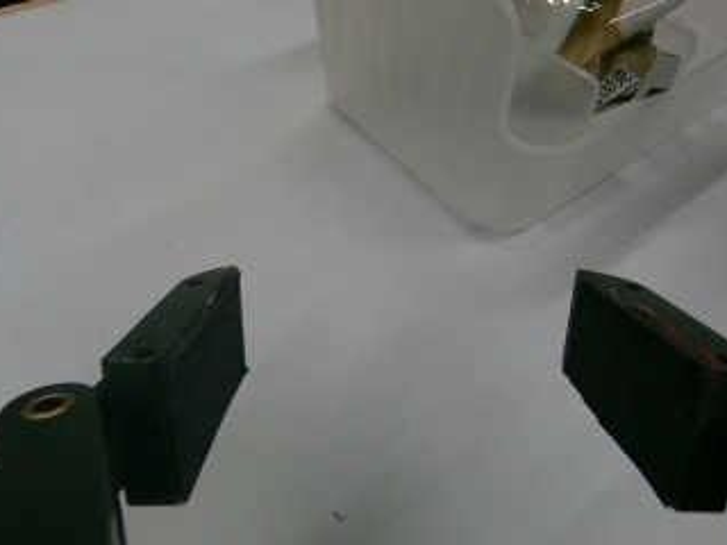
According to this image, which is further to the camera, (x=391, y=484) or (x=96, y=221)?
(x=96, y=221)

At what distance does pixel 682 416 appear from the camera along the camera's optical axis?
7.1cm

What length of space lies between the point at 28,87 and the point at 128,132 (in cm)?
7.5

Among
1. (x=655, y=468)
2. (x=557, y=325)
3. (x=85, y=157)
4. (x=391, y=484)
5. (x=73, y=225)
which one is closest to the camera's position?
(x=655, y=468)

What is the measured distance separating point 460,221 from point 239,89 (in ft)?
0.47

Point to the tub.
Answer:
(512,101)

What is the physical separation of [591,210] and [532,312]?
6.4cm

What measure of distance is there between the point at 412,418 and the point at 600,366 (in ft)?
0.25

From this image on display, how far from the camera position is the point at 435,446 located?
0.15 metres

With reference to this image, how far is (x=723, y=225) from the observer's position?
0.686 feet

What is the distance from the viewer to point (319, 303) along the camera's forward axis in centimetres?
18.2

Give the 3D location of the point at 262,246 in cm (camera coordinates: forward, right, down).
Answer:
(19.8, -4.1, -1.1)

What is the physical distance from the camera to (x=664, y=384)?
7.4 cm

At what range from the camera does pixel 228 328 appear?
0.09 m

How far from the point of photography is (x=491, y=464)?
148 millimetres

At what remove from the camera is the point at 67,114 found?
24.7 cm

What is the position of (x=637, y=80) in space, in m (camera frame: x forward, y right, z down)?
(0.188, 0.104, -0.073)

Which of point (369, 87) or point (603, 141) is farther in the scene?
point (369, 87)
